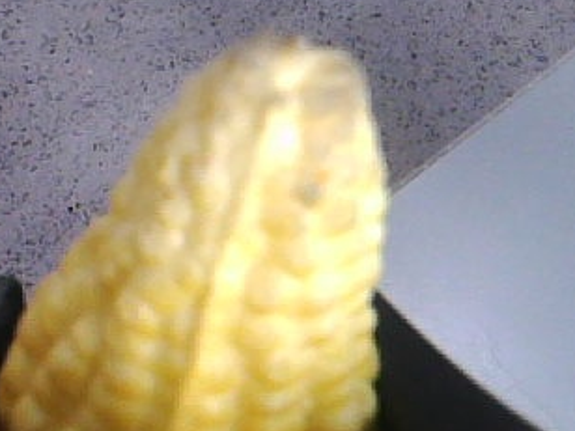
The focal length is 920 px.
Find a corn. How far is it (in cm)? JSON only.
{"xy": [187, 402], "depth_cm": 8.4}
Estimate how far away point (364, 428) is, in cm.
9.0
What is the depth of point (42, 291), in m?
0.098
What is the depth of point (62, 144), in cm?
38.2
